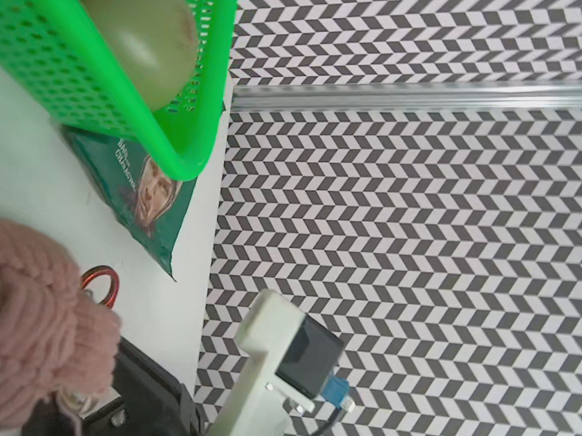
Question: Distance of the surface at (140,61) from the lens? Answer in cm. Reply in plain English.
Answer: The depth of the surface at (140,61) is 22.1 cm.

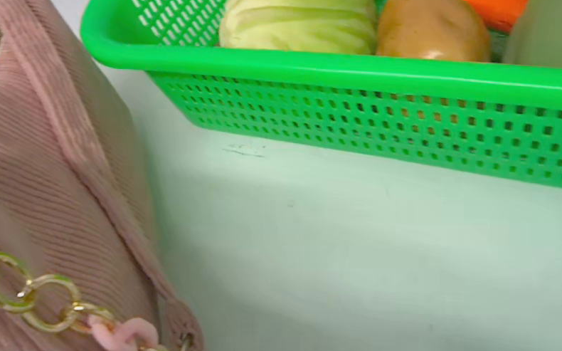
Question: Distance of the surface at (272,63) from the lens? Answer in cm. Reply in plain English.
Answer: The depth of the surface at (272,63) is 21.5 cm.

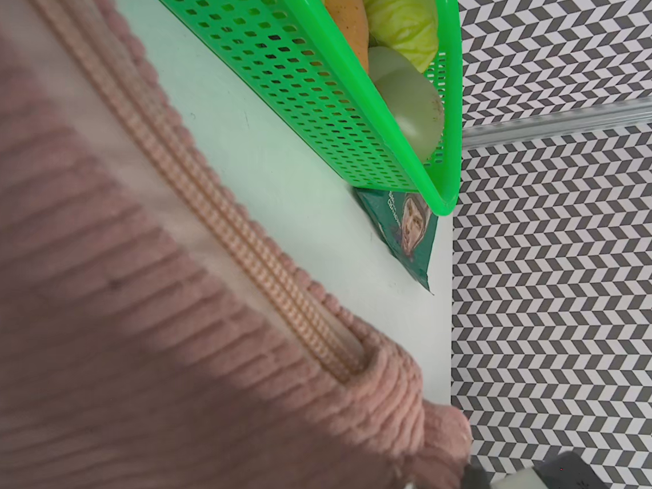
Question: Distance of the surface at (403,296) from the lens? Answer in cm. Reply in plain English.
Answer: The depth of the surface at (403,296) is 53.3 cm.

